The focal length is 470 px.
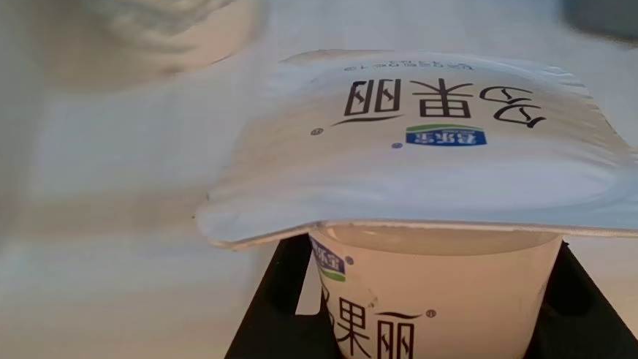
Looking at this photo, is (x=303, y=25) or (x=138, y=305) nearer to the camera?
(x=138, y=305)

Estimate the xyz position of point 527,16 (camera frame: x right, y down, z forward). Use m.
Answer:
(0.113, -0.088, 0.250)

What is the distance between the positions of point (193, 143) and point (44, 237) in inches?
2.69

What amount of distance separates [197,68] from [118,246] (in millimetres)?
95

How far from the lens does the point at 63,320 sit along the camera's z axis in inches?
7.18

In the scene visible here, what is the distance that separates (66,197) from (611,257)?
8.77 inches

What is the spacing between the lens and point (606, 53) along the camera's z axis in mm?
230

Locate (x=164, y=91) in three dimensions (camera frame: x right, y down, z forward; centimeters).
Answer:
(-7.2, -4.1, 23.7)

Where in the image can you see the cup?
(441, 319)

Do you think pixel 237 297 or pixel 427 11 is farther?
pixel 427 11

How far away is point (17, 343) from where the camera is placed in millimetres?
180

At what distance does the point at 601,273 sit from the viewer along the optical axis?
173 millimetres

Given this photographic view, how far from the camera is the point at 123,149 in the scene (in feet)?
0.724

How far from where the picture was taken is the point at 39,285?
0.626 ft

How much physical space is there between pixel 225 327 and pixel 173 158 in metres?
0.080

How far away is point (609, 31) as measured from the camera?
0.763 ft

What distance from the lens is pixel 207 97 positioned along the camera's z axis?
233mm
